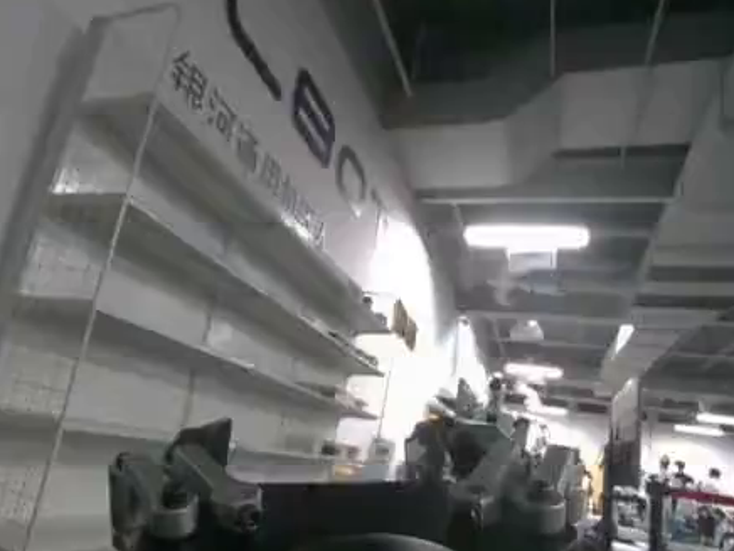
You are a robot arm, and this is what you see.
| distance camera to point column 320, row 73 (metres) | 3.78 |
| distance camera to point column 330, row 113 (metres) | 3.98 |
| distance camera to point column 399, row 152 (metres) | 5.59 |
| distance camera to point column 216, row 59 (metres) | 2.60 |
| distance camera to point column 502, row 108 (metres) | 4.97 |
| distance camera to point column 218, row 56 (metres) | 2.61 |
